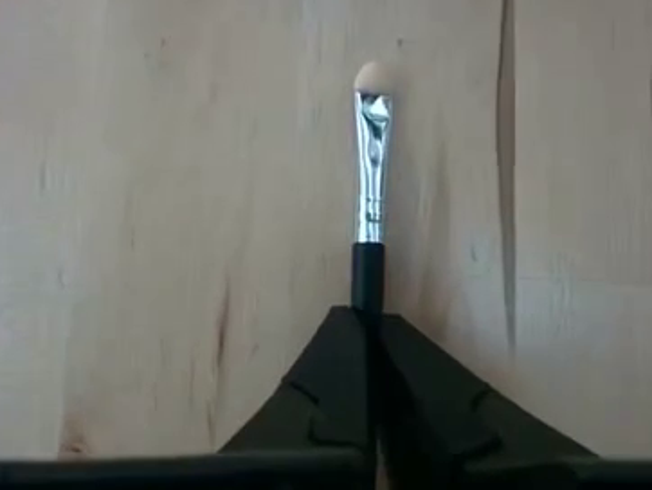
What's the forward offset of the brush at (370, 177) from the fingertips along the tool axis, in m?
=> 0.015
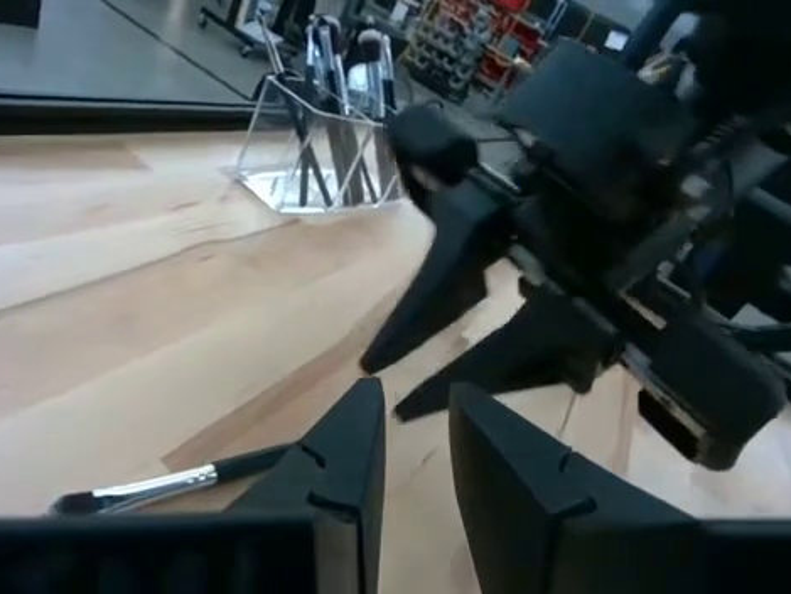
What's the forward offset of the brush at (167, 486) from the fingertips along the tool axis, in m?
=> 0.061
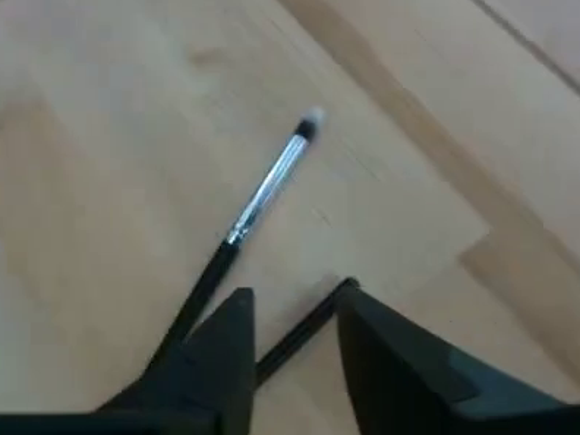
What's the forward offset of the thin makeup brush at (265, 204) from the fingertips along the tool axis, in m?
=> 0.050
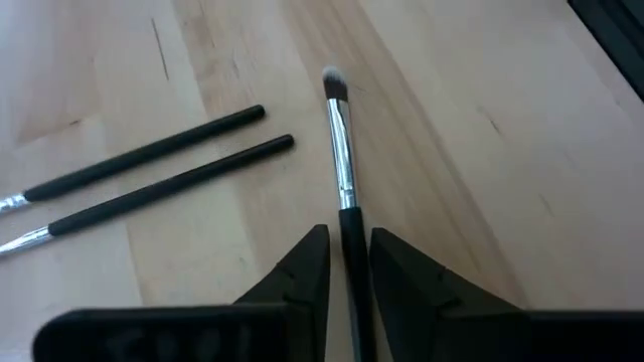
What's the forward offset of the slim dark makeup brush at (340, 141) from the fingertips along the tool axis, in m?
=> 0.019
